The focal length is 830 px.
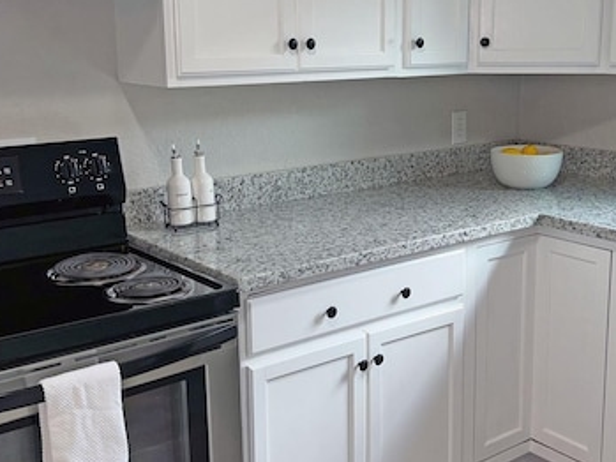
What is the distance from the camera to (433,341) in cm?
235

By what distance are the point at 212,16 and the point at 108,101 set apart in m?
0.41

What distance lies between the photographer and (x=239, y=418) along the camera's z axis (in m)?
1.96

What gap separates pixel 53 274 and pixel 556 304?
1466 mm

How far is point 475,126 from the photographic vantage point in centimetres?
320

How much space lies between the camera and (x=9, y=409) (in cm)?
161

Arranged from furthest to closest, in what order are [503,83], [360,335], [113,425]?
[503,83], [360,335], [113,425]

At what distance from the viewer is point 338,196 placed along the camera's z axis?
2.77m

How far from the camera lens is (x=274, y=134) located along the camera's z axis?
265 cm

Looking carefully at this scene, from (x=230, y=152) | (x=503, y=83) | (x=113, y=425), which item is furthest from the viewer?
(x=503, y=83)

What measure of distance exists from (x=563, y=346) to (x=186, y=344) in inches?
50.1

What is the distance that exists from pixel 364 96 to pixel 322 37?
0.52 m

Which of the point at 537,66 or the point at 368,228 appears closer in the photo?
the point at 368,228

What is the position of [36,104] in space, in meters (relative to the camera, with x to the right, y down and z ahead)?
(-0.72, -0.33, 2.22)

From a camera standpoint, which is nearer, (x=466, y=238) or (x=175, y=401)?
(x=175, y=401)

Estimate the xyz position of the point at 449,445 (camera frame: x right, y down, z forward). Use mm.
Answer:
(419, 633, 2471)

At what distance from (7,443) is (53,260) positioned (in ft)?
2.04

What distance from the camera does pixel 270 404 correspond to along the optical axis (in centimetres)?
205

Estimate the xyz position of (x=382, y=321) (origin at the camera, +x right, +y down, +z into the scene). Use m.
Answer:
(0.20, 0.24, 2.22)

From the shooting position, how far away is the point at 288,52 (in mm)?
2288

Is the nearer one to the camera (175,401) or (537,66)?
(175,401)

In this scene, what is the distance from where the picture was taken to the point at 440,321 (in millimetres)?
2345

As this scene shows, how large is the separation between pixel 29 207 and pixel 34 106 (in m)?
0.27
